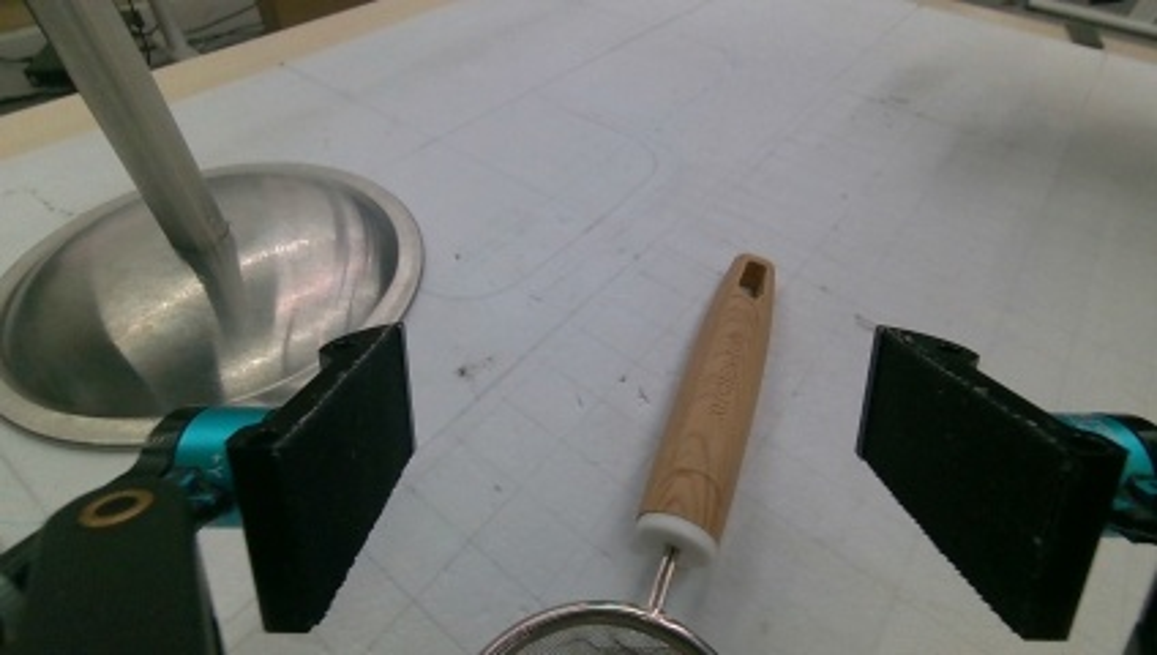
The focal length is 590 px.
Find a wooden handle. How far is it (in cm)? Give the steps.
Pixel: (713, 405)
Endpoints: (678, 393), (755, 413)
Size in pixels = sqrt((755 - 678)^2 + (413 - 393)^2) = 80 px
Physical size: about 2.3 cm
Distance = focal length * physical size / size in pixels = 590 * 2.3 / 80 = 17.0 cm
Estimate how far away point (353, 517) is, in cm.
8.0
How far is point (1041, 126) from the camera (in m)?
0.334
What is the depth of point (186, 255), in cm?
20.5
